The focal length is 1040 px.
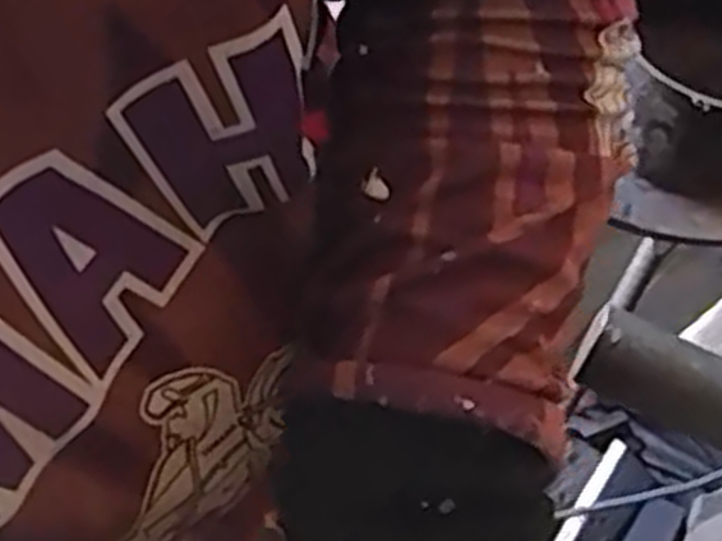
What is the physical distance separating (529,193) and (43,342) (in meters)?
0.137

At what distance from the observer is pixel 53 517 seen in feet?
0.954

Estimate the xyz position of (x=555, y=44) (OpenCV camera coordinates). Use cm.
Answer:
(5.3, -6.3, 29.0)

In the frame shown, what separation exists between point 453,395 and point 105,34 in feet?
0.400

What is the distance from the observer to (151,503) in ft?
1.056

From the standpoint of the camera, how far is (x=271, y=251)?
0.325 meters

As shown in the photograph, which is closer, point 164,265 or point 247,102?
point 247,102

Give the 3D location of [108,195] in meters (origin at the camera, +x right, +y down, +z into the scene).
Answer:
(-0.066, -0.020, 0.263)

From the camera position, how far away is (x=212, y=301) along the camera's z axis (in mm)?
315

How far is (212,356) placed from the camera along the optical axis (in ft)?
1.044

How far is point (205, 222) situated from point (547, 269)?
9.9 cm

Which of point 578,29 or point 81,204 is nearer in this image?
point 81,204

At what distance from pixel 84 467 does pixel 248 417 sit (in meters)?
0.061

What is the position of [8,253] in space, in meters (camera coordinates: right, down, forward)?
(-0.087, -0.004, 0.248)

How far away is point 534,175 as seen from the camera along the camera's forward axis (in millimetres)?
287

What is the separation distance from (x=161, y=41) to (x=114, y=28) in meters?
0.015

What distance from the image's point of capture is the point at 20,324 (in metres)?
0.260

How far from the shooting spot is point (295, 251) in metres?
0.329

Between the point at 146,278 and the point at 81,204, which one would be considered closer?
the point at 81,204

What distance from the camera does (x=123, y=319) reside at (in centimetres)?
29.1
